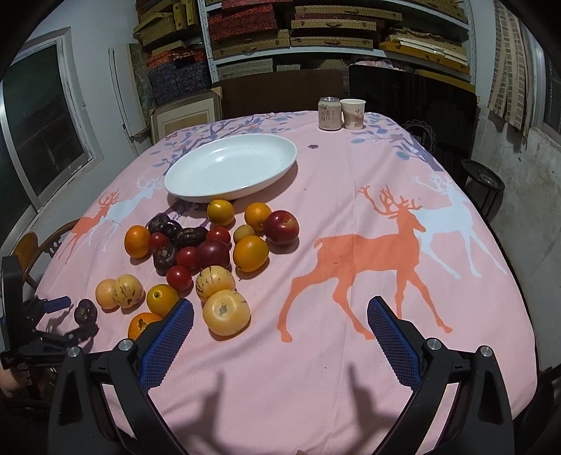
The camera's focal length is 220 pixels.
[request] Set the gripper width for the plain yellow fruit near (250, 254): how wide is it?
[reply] roughly 35 mm
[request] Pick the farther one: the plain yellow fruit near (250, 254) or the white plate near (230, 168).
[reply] the white plate
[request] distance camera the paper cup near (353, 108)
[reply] roughly 481 mm
